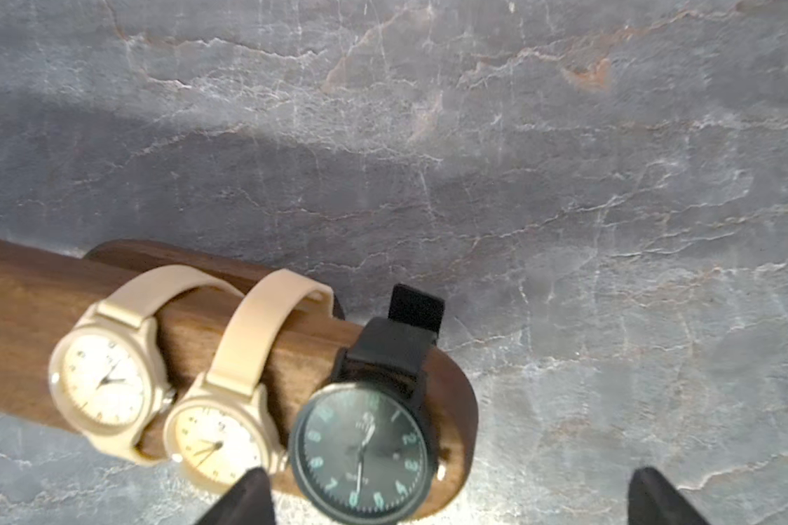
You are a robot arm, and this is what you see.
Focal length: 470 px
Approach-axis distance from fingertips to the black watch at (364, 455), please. ~0.026 meters
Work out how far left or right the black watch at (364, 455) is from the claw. left: 0.023 meters
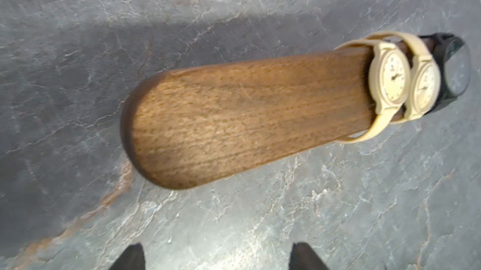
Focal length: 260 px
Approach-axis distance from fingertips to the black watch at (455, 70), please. ~0.114 meters
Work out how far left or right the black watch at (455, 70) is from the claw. right: 0.171 meters
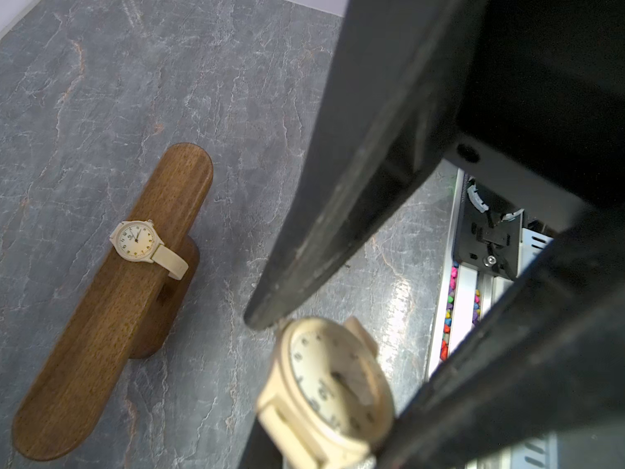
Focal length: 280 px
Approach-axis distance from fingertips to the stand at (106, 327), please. ~0.102 meters
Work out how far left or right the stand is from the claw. left: 0.137 meters
